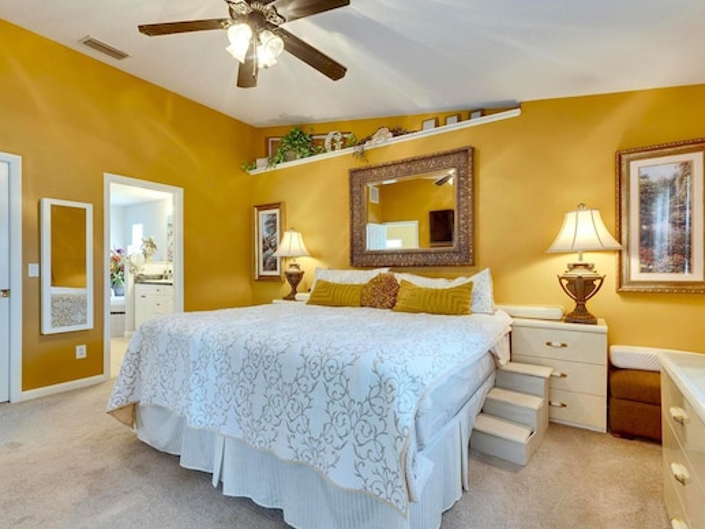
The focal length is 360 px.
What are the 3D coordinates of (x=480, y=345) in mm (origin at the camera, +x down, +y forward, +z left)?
(451, 2036, -708)

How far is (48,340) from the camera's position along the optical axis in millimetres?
3222

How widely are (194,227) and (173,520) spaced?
11.2 ft

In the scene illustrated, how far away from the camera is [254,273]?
16.7ft

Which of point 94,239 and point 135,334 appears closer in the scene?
point 135,334

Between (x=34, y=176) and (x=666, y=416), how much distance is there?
4.78 meters

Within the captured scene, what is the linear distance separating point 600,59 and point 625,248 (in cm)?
139

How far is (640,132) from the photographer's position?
2.82 m

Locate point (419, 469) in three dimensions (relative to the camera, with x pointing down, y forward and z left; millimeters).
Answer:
(742, 1323, -238)

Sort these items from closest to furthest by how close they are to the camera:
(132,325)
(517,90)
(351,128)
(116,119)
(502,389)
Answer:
(502,389), (517,90), (116,119), (351,128), (132,325)

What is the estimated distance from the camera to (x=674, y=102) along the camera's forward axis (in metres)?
2.72

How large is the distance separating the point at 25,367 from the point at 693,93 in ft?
18.8

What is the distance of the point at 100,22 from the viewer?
2890 mm

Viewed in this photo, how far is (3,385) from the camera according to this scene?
2977mm

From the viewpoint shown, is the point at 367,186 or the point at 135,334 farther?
the point at 367,186

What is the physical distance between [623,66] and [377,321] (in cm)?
249

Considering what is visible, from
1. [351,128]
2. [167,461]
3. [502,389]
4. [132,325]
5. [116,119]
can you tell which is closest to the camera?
[167,461]

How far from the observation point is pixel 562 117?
121 inches

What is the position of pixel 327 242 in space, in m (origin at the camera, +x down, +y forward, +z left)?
(-0.28, 4.45, 0.32)

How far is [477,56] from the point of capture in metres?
2.72

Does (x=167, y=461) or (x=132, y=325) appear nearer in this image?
(x=167, y=461)

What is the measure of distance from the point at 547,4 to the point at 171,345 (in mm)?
2976

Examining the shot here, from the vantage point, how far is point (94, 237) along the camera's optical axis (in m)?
3.53
